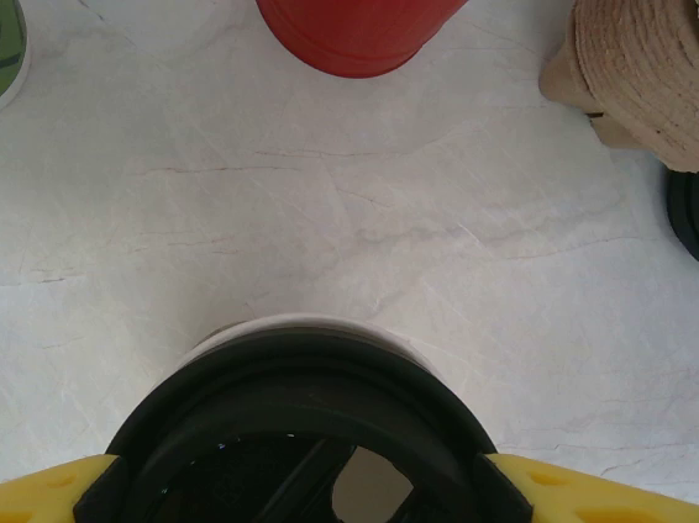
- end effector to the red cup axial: 14.9cm
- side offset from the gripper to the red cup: 1.9cm to the right
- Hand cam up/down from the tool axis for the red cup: up
